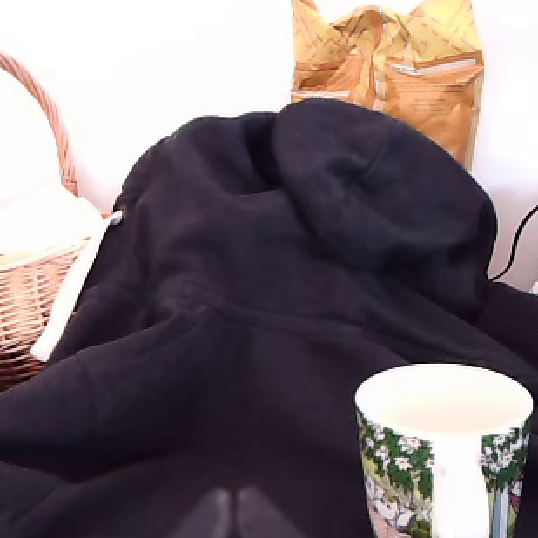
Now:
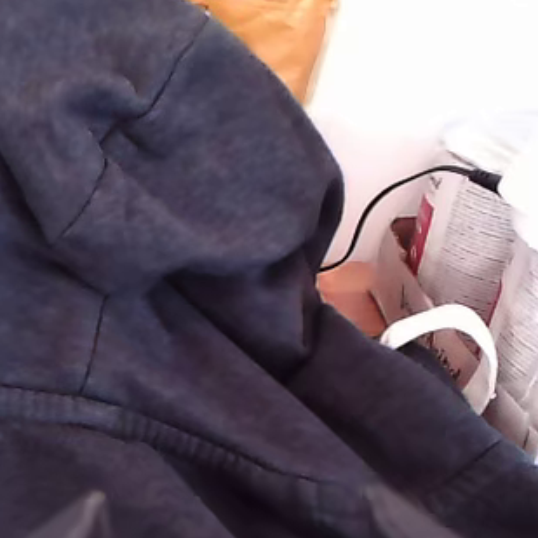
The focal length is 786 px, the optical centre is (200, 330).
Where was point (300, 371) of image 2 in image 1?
[477, 317]
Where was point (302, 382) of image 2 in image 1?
[480, 323]
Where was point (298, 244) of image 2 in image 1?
[465, 240]
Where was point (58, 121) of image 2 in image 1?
[322, 174]
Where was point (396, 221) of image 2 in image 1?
out of view
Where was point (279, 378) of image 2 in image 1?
[462, 322]
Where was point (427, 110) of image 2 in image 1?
out of view
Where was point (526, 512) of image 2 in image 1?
out of view
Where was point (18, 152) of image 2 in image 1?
[302, 194]
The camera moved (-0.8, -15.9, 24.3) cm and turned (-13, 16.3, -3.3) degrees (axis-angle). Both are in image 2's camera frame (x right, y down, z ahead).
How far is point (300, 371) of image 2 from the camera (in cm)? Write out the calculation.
In image 1: (477, 317)
Lens distortion: small
With the camera's turn undone = (477, 317) rotated by (13, -16.3, 3.3) degrees = (251, 149)
Disparity in y = 149 - 371 = -222 px
Pixels from centre = 149 - 330 = -181 px
Depth = (focal length × move down - pixels from centre × move ahead) / disparity = (786 × (-15.9) - (-181) × 24.3) / (-222) = (-12497.4 - (-4398.3)) / (-222) = -8099.1 / (-222) = 36.5 cm
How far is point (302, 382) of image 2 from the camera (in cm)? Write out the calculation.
In image 1: (480, 323)
Lens distortion: small
With the camera's turn undone = (480, 323) rotated by (13, -16.3, 3.3) degrees = (254, 155)
Disparity in y = 155 - 382 = -227 px
Pixels from centre = 155 - 330 = -175 px
Depth = (focal length × move down - pixels from centre × move ahead) / disparity = (786 × (-15.9) - (-175) × 24.3) / (-227) = (-12497.4 - (-4252.5)) / (-227) = -8244.9 / (-227) = 36.3 cm
